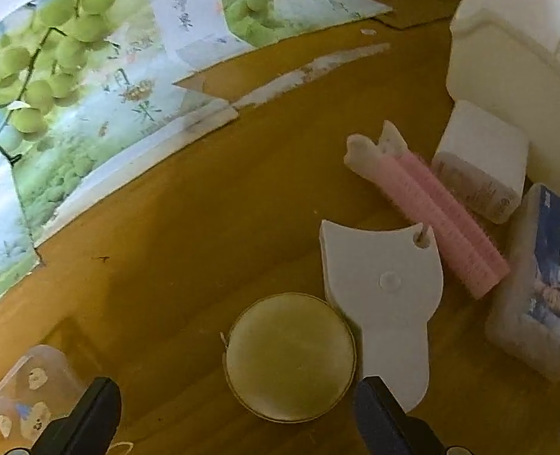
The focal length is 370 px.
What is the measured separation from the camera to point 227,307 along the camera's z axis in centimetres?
16.5

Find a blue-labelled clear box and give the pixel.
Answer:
[549, 282]

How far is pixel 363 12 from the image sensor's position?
1.001 ft

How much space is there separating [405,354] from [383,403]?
4.9 cm

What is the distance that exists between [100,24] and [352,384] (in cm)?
26.9

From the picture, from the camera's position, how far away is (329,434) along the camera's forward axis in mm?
135

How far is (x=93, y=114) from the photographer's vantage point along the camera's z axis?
0.24 m

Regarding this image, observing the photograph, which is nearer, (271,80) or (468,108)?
(468,108)

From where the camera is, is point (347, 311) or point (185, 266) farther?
point (185, 266)

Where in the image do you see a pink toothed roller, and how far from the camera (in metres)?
(441, 208), 0.165 metres

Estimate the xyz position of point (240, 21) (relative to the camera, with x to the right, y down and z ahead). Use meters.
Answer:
(-0.028, -0.182, 0.286)

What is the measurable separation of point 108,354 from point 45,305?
5.1cm

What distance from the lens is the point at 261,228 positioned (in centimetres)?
18.6

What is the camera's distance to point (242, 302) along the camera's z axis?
166mm

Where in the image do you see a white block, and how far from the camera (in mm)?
(480, 161), 171 mm

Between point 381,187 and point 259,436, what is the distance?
132mm

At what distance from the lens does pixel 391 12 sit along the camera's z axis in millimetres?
309

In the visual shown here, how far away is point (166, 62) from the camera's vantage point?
26.5 cm

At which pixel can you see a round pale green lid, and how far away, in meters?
[291,357], 0.137 meters

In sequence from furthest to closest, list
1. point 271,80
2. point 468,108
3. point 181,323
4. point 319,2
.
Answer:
point 319,2 → point 271,80 → point 468,108 → point 181,323

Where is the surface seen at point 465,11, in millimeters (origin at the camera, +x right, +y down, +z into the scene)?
(120, -141, 182)
